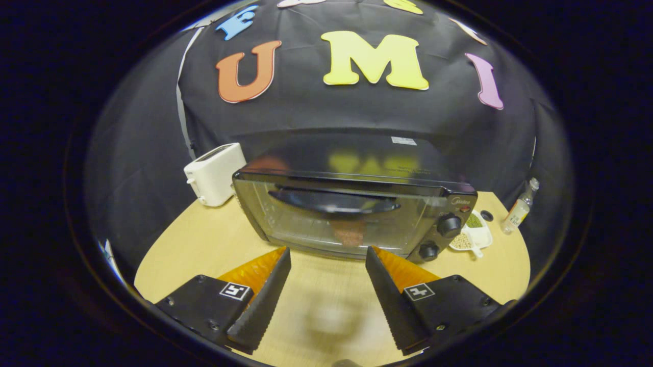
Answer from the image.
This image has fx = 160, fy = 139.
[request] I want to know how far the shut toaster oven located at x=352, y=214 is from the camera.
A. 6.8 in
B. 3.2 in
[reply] A.
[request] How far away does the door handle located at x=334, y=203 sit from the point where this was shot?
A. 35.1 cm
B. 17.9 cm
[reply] B.
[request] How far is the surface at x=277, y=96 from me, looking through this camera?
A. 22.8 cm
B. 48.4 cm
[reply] B.
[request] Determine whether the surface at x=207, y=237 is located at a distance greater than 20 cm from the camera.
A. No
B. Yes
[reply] B.
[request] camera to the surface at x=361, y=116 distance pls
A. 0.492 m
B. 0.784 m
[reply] A.
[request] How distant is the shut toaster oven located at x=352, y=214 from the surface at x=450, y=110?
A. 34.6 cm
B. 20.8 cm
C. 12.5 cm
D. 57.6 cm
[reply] D.
